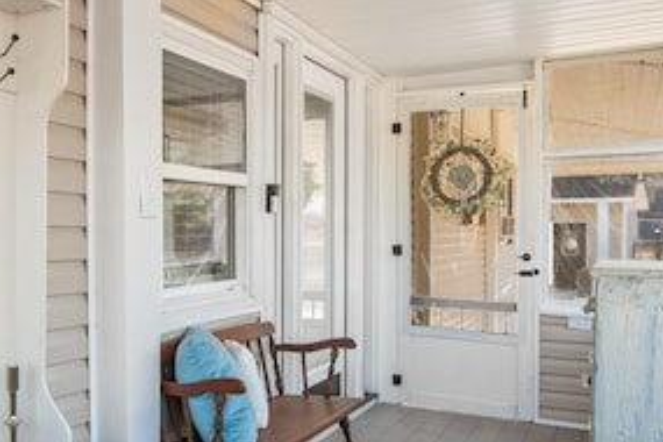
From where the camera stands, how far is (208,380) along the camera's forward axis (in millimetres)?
2544

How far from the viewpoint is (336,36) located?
14.2 ft

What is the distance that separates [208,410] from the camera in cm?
254

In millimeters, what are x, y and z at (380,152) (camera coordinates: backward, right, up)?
(-5298, 318, 485)

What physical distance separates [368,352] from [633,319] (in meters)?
3.05

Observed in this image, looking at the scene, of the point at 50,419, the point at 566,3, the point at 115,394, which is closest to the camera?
the point at 50,419

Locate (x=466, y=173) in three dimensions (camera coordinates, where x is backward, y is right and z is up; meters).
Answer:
(-5.20, 0.89, 0.32)

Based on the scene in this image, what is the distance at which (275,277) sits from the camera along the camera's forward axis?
3.77 meters

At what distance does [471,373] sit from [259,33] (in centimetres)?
287

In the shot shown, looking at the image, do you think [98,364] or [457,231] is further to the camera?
[457,231]

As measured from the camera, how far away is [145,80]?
2484mm

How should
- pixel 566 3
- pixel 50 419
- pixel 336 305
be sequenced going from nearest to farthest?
pixel 50 419, pixel 566 3, pixel 336 305

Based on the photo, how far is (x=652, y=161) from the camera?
4833mm

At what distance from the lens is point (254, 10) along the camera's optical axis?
141 inches

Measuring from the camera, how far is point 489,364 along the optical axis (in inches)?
203

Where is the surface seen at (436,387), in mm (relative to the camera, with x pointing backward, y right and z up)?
(-5302, 709, -1181)

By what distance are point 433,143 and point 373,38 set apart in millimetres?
1164

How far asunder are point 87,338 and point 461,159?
11.2 feet

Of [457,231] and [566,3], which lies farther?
[457,231]

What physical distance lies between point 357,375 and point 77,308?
2.98 m

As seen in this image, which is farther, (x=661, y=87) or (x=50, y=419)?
(x=661, y=87)

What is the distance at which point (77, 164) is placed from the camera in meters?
2.32

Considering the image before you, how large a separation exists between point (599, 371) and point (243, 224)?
5.51 ft
